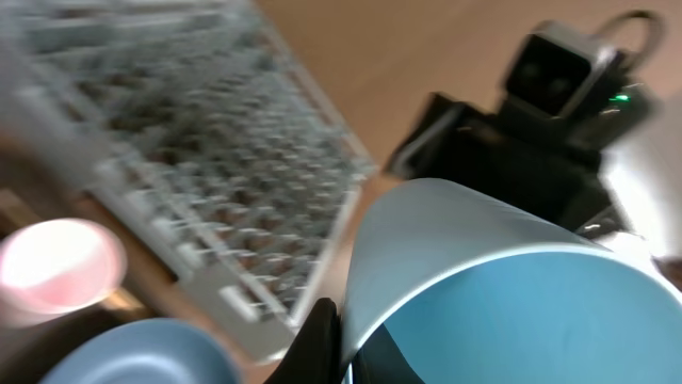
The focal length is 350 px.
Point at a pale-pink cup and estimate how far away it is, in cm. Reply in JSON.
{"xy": [62, 255], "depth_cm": 29.5}
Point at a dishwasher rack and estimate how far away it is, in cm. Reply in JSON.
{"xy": [216, 154], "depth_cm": 56.1}
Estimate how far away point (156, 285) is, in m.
0.404
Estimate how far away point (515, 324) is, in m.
0.109
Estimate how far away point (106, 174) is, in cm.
36.3
